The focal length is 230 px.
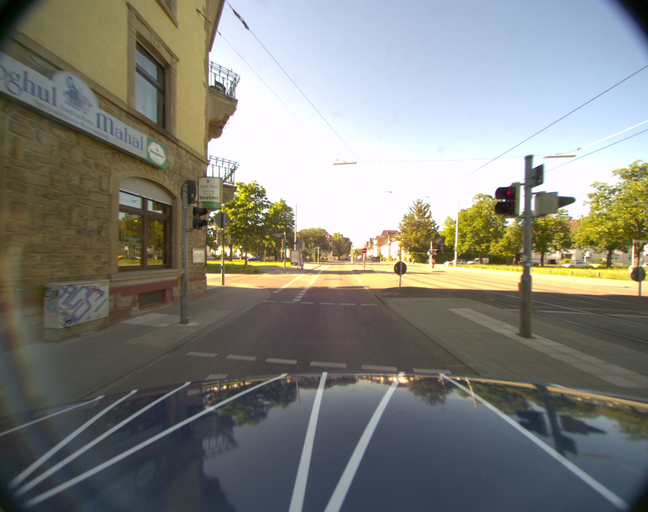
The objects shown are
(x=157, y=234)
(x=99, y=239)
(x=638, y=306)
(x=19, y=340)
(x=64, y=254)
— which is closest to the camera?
(x=19, y=340)

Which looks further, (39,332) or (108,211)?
(108,211)

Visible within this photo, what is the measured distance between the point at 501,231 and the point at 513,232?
104 inches

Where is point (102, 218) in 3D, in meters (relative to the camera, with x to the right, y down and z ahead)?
(-4.88, -0.86, 4.98)

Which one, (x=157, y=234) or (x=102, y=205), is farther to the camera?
(x=157, y=234)

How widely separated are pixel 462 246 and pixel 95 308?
47253mm

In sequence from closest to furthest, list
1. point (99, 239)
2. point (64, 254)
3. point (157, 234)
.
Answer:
1. point (64, 254)
2. point (99, 239)
3. point (157, 234)

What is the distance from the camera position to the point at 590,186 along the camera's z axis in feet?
63.3

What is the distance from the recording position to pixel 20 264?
149 inches

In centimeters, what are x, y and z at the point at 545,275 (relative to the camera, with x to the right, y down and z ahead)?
(2135, 161, 2202)

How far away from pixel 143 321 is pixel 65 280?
6.16ft

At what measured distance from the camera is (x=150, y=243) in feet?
22.5

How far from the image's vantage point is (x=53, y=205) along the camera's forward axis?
13.6 feet

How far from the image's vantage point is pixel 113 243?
524 cm

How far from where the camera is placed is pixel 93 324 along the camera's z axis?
4488mm

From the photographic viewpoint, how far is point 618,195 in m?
17.1

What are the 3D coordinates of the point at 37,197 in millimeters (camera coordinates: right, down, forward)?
(-4994, -1056, 3954)

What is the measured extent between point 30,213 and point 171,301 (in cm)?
366

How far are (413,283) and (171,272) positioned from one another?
1188 cm

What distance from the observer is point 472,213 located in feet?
131

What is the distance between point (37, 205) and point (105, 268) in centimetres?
161

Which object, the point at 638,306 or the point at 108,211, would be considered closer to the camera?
the point at 108,211

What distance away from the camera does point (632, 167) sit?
18.0 meters
